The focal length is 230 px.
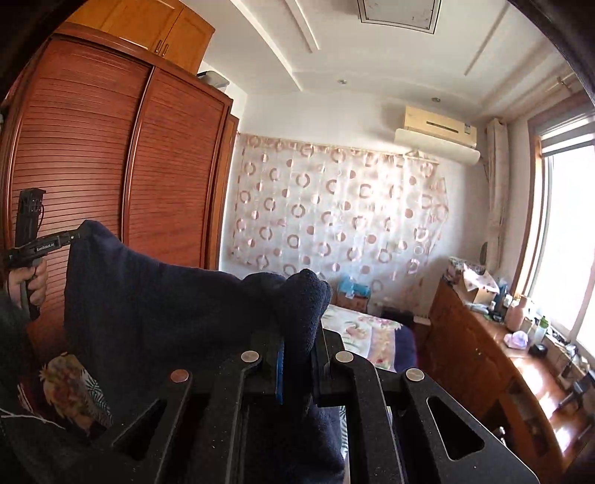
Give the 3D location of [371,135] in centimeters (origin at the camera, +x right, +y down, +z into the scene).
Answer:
(74.2, -118.0, 201.8)

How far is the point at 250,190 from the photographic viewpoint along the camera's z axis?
97.57 inches

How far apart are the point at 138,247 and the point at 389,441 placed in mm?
1347

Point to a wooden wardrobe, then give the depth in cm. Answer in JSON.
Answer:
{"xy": [112, 186], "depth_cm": 79.9}

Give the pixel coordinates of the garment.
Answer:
(156, 305)

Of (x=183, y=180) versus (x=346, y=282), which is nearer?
(x=183, y=180)

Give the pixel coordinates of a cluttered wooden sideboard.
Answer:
(495, 335)

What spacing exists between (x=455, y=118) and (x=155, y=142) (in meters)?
2.72

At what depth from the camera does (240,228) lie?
2589mm

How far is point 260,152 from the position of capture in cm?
237.2

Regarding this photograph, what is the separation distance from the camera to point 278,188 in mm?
2383

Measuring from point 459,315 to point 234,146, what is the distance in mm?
2769

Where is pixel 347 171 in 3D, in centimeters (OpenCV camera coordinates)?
(50.3, -81.9, 215.4)

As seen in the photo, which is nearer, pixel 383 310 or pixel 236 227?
pixel 383 310

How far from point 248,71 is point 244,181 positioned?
1.25 m

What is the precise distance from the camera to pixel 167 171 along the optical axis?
111.7 cm

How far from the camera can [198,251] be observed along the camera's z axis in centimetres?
161.0

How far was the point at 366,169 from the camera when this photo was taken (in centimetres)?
209.3

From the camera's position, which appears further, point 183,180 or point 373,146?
point 373,146

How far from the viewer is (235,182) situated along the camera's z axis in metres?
2.51
